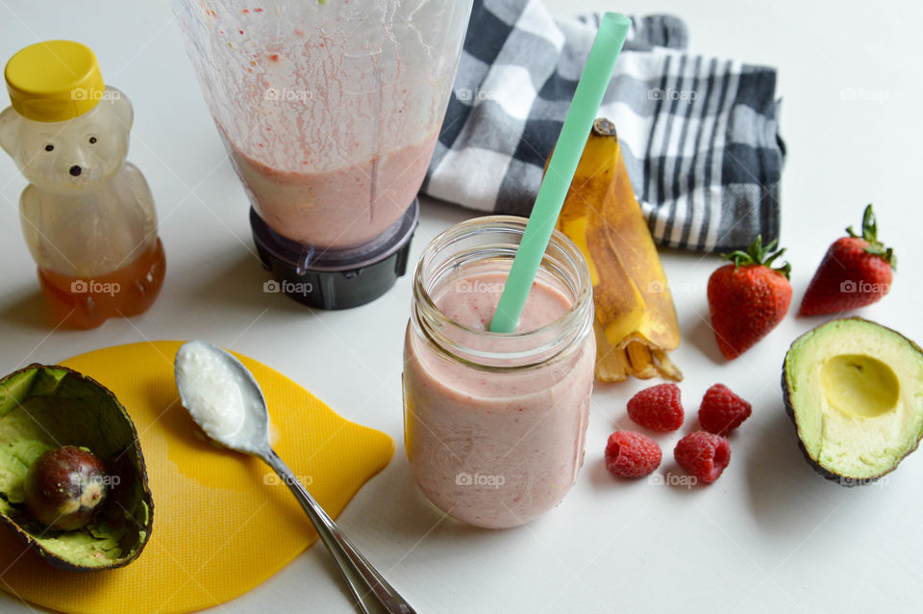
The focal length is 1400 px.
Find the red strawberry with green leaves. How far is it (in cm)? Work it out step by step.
Location: (748, 297)
Opposite edges: (725, 357), (773, 241)
Apparent span = √((773 - 725)² + (357 - 241)²) = 126 px
Actual span ≈ 6.1 cm
Distance = focal length · actual span / apparent span = 1400 · 6.1 / 126 = 67.8 cm
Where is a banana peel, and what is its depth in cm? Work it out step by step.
Location: (620, 265)
Opposite edges: (593, 124), (647, 378)
Apparent span = √((647 - 593)² + (378 - 124)²) = 260 px
Actual span ≈ 12.6 cm
Distance = focal length · actual span / apparent span = 1400 · 12.6 / 260 = 67.8 cm
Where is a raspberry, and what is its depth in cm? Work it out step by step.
Location: (632, 454)
Opposite edges: (606, 449), (660, 459)
Apparent span = √((660 - 606)² + (459 - 449)²) = 55 px
Actual span ≈ 2.4 cm
Distance = focal length · actual span / apparent span = 1400 · 2.4 / 55 = 61.1 cm
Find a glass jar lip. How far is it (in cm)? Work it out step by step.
Location: (515, 229)
Opposite edges: (419, 258), (590, 283)
Apparent span = √((590 - 419)² + (283 - 258)²) = 173 px
Actual span ≈ 7.0 cm
Distance = focal length · actual span / apparent span = 1400 · 7.0 / 173 = 56.6 cm
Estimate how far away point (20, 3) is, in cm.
83.2
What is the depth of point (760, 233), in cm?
71.9
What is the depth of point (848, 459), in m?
0.618
